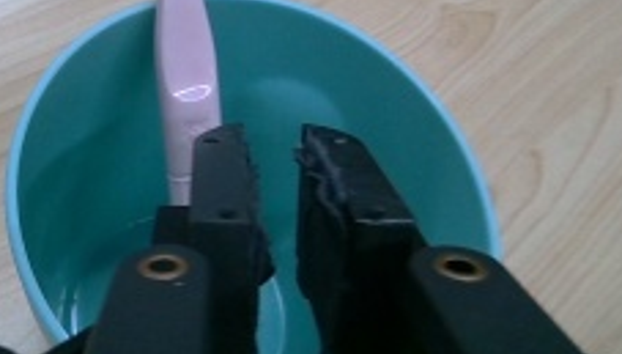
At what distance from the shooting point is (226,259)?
7.7 cm

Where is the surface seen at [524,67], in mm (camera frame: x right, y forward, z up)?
(99, 301, 52)

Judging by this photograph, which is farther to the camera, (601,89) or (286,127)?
(601,89)

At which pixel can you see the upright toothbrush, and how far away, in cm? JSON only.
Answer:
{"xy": [182, 17], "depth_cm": 10.3}

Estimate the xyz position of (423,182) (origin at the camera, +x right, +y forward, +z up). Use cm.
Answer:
(2.3, 13.2, -0.1)

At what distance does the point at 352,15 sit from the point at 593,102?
123 mm

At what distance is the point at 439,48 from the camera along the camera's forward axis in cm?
28.7

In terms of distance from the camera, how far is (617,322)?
250mm

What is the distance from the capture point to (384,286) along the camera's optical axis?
8.1 centimetres

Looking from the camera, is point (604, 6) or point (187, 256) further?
point (604, 6)

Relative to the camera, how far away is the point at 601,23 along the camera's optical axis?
0.336 meters

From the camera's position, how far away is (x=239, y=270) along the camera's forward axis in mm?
78

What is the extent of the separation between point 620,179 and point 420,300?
24.8 cm

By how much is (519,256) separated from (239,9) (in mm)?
169

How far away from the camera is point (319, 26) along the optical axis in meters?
0.130

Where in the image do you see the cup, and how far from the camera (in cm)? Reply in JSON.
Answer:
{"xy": [86, 179], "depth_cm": 14.3}

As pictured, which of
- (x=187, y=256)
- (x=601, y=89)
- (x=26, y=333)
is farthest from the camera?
(x=601, y=89)

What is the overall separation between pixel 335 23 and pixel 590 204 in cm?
18.8

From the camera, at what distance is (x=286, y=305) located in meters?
0.198
